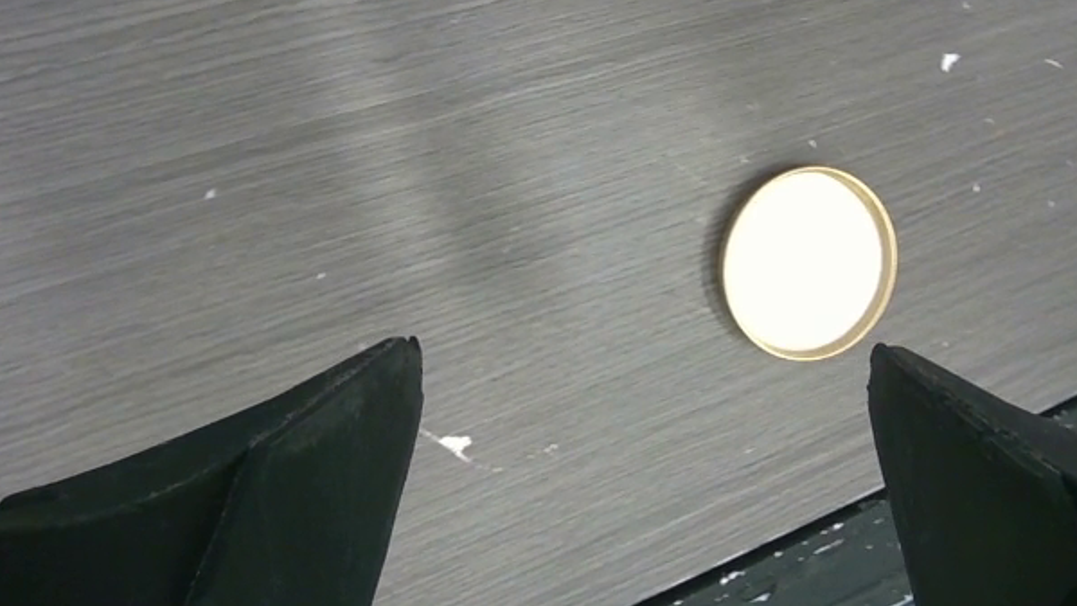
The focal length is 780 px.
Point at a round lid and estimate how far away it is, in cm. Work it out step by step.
Pixel: (811, 256)
Edge pixels: (809, 168), (809, 358)
Span in the image = 358 - 168 = 190 px
True span ≈ 8.6 cm
Depth = focal length · true span / span in the image = 780 · 8.6 / 190 = 35.3 cm
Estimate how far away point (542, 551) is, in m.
0.324
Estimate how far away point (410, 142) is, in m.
0.288
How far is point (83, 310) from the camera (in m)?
0.258
